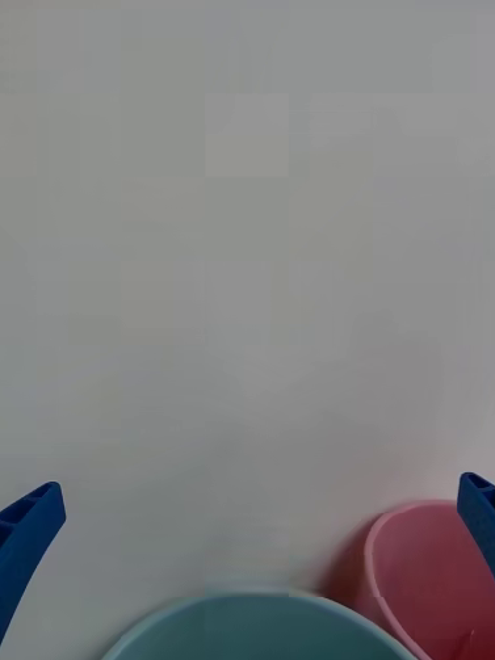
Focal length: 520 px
The depth of the pink bin located at column 424, row 583 exceeds that of the surface at column 84, row 512 by 6.8 in.
Comparing the surface at column 457, row 331 and the surface at column 124, row 406, the more distant object is the surface at column 457, row 331.
Depth comparison of the surface at column 1, row 185 and the surface at column 252, row 427: the farther is the surface at column 252, row 427.
From the lens, the surface at column 64, row 613 is about 8.2 in away.
The surface at column 318, row 348 lies at roughly 9.6 in from the camera.
The segment joining the surface at column 457, row 331 and the pink bin located at column 424, row 583 has a length of 7.7 in.
